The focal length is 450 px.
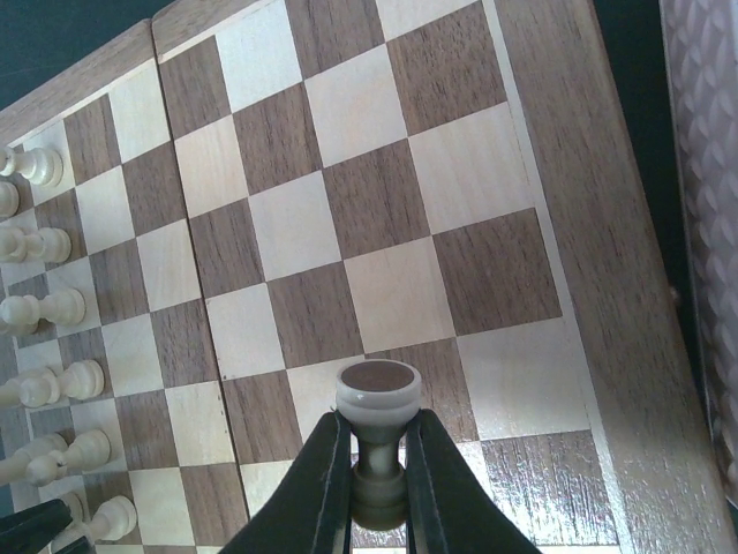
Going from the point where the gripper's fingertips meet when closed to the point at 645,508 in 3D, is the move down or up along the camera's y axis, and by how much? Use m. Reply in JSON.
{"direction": "down", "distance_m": 0.026}

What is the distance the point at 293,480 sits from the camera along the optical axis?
0.064 metres

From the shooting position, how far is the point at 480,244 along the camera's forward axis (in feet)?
0.421

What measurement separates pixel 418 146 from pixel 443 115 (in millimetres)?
11

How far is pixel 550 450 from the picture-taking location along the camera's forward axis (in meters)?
0.123

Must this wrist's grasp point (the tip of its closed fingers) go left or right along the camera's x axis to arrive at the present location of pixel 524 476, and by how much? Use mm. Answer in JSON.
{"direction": "right", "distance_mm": 42}

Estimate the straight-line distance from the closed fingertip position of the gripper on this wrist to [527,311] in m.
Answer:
0.056

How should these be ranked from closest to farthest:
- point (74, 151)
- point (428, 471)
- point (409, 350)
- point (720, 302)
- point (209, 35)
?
point (428, 471) → point (720, 302) → point (409, 350) → point (209, 35) → point (74, 151)

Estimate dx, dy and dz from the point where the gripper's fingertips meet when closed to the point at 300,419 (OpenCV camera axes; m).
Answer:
(-0.024, 0.014, 0.056)

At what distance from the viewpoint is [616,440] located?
11.7 centimetres

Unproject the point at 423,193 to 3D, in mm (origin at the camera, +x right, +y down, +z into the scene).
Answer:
(18, -25, 134)

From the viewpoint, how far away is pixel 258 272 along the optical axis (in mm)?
157

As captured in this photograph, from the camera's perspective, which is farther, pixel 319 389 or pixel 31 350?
pixel 31 350

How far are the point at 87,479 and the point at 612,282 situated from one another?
22.0cm

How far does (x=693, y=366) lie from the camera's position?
0.367ft

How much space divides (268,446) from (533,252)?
0.109 m

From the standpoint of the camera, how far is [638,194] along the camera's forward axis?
11.3cm

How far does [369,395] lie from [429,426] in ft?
0.040

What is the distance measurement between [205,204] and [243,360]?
58 mm

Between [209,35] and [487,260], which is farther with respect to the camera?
[209,35]

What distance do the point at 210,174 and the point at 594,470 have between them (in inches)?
6.05

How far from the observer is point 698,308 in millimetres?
118

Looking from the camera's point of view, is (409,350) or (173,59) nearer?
(409,350)

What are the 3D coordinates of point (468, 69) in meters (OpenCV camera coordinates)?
(0.030, -0.060, 0.128)

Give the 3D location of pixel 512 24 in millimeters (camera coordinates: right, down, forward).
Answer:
(41, -70, 124)

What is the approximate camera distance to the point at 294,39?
0.490ft

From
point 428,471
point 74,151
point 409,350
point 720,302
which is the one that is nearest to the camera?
point 428,471
